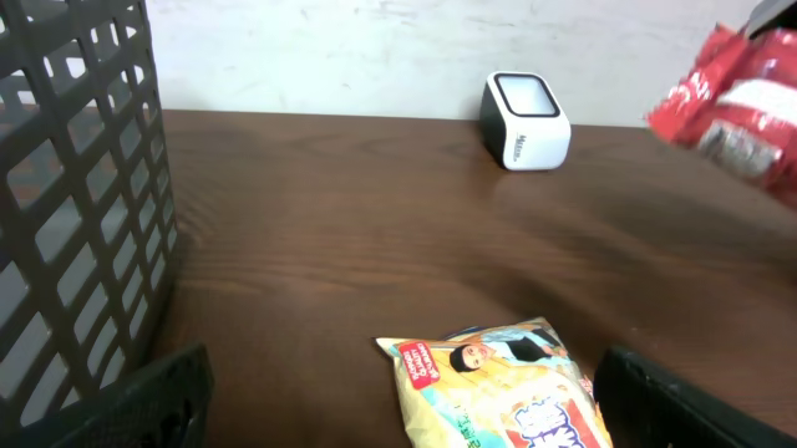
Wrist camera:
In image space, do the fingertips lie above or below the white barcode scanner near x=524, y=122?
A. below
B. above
A
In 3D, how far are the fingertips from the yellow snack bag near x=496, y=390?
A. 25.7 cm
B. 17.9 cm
B
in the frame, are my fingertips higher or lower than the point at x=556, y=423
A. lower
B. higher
B
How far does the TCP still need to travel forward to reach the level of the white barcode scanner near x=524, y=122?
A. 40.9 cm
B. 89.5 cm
A
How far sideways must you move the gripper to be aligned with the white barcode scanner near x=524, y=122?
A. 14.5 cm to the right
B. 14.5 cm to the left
A
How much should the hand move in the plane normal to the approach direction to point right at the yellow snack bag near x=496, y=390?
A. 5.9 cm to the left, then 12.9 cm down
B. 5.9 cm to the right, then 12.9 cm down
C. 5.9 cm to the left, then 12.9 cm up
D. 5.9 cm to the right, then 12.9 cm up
B
